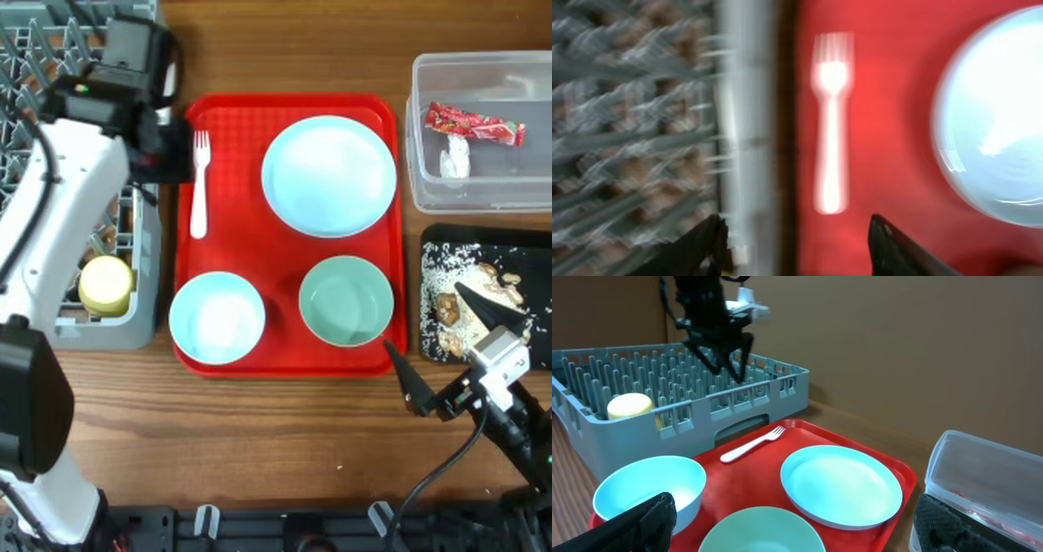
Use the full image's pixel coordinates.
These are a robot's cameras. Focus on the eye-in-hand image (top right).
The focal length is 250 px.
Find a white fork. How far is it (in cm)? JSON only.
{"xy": [832, 122], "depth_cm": 21.7}
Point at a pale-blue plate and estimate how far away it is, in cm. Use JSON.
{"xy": [998, 115], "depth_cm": 22.0}
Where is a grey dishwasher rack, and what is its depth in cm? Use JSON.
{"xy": [636, 131], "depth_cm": 21.1}
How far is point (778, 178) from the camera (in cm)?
22.7
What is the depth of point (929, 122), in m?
0.223
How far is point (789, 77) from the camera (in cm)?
22.0
